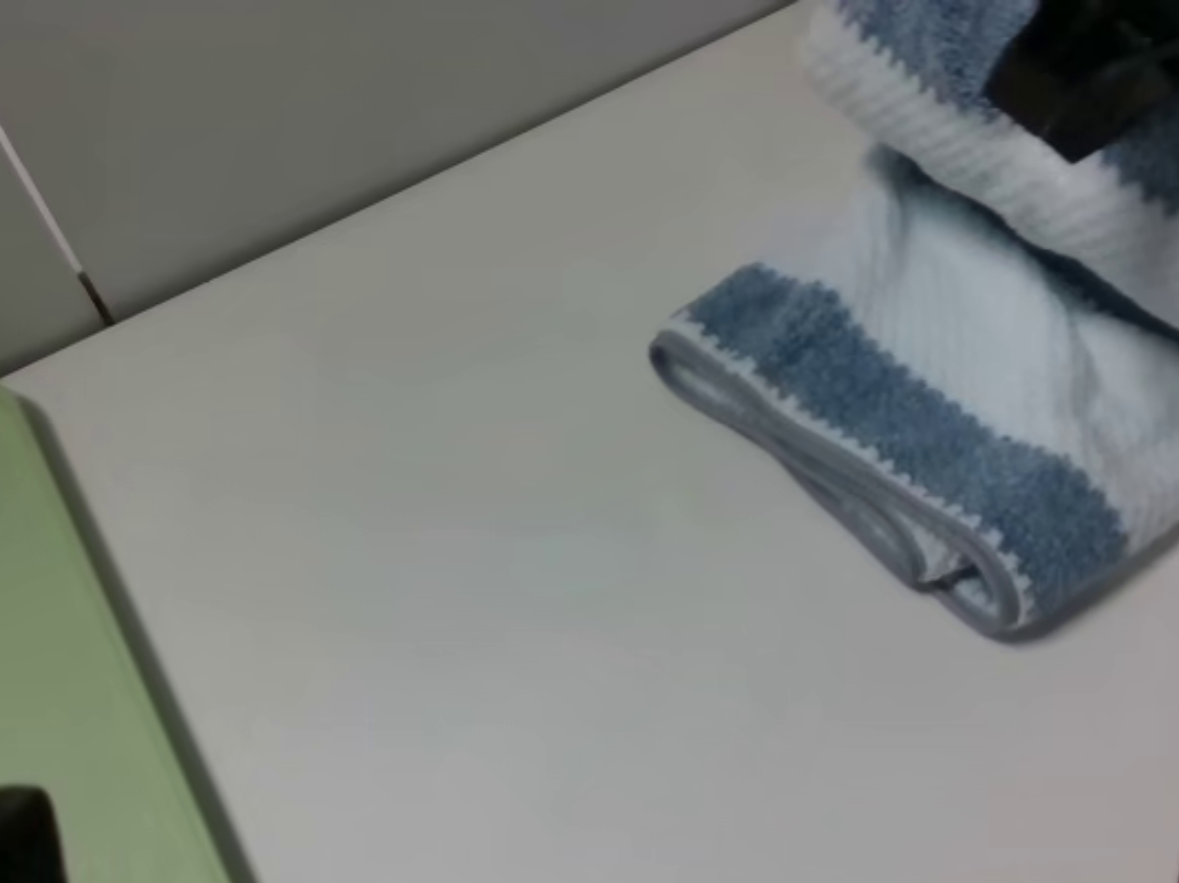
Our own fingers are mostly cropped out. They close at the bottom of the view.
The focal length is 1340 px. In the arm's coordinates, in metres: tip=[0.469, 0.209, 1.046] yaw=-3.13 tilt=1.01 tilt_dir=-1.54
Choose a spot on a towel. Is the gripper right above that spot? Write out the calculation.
Towel: at (961, 420)
Where the gripper would land: below the image
Gap right in the image ≈ 0.124 m
Gap up in the image ≈ 0.256 m
Image right, in the arm's axes = (cos(yaw), sin(yaw)) = (cos(-3.13), sin(-3.13)) = (-1.000, -0.012)
Image up, in the arm's axes = (-sin(yaw), cos(yaw)) = (0.012, -1.000)
Move = gap right × image right + gap up × image up = 0.124 × (-1.000, -0.012) + 0.256 × (0.012, -1.000) = (-0.121, -0.257) m
New position = tip + move = (0.469, 0.209) + (-0.121, -0.257) = (0.348, -0.048) m
Distance to move = √((-0.121)² + (-0.257)²) = 0.284 m
Lined up (within 0.02 m)? 0.284 ≥ 0.02, so no
